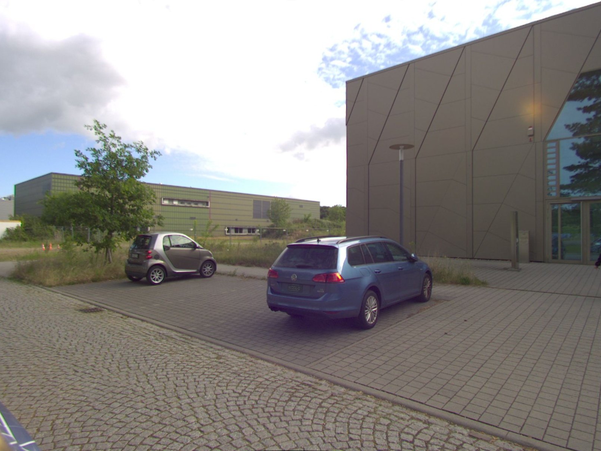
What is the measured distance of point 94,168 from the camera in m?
14.4

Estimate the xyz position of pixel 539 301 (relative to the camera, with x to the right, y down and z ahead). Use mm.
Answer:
(5015, 1558, 7982)

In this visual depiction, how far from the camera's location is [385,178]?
20308mm

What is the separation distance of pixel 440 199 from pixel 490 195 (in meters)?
2.21

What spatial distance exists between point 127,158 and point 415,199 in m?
13.4

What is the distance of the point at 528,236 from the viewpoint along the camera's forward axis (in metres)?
15.3

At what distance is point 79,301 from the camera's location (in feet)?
29.8

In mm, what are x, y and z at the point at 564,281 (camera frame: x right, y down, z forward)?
(7450, 1540, 10725)

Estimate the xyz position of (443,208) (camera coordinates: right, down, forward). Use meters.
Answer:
(6.90, -0.79, 18.23)

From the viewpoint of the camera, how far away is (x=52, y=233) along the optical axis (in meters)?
44.2

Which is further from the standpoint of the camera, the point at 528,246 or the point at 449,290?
the point at 528,246

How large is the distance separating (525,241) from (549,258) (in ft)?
4.06

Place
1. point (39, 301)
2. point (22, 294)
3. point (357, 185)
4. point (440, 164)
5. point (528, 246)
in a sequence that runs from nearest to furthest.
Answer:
1. point (39, 301)
2. point (22, 294)
3. point (528, 246)
4. point (440, 164)
5. point (357, 185)

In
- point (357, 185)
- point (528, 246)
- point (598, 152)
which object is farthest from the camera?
point (598, 152)

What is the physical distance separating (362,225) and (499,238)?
276 inches

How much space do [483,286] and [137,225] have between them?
1196 centimetres

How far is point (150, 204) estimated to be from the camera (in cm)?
1463

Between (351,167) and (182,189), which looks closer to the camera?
(351,167)

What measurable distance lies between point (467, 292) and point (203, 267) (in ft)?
26.3

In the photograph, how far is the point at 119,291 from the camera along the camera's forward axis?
10377mm

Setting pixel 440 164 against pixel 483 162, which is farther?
pixel 440 164

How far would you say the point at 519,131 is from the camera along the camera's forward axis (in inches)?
638

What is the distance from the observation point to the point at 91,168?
13805mm
